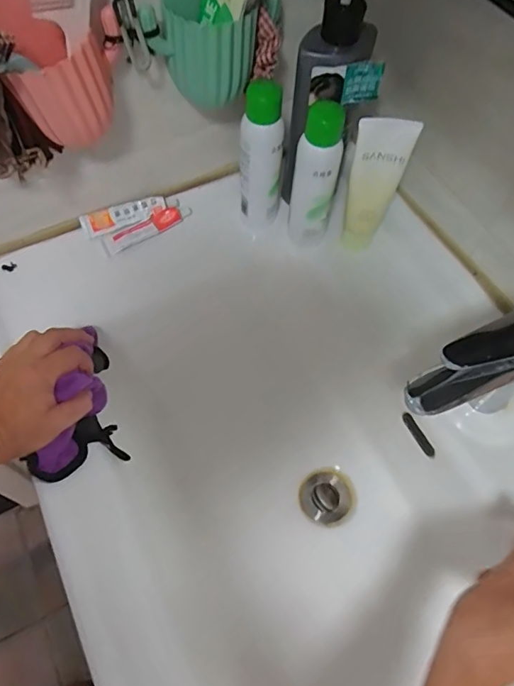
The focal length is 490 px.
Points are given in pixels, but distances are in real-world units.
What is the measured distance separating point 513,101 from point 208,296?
1.184ft

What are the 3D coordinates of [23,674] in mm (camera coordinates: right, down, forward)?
(-476, 676, 1000)

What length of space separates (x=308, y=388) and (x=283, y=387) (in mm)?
30

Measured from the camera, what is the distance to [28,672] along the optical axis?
1.002 metres

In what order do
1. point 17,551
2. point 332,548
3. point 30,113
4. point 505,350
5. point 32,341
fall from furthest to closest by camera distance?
1. point 17,551
2. point 332,548
3. point 32,341
4. point 30,113
5. point 505,350

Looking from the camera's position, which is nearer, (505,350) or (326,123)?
(505,350)

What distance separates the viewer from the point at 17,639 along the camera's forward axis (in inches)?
40.64

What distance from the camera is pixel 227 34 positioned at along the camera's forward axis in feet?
1.429

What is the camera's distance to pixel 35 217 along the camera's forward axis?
550 mm

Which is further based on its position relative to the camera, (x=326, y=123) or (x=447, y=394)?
(x=326, y=123)

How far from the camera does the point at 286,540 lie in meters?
0.567

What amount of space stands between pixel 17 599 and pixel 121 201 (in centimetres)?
94.6

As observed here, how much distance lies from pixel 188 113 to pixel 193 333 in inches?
9.63

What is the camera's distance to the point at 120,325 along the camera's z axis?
565 millimetres

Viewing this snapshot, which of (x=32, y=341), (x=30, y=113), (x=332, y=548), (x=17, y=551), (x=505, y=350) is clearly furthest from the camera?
(x=17, y=551)

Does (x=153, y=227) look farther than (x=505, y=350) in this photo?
Yes

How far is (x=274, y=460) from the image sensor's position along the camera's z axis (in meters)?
0.591

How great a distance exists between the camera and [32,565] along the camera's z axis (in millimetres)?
1101

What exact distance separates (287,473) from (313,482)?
0.108 ft

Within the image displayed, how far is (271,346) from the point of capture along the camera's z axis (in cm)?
59.9

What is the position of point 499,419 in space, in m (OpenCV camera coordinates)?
(0.251, 0.079, 0.508)

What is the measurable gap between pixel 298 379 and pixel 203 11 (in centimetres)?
38.6

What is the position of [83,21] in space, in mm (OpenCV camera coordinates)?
(-141, -261, 400)
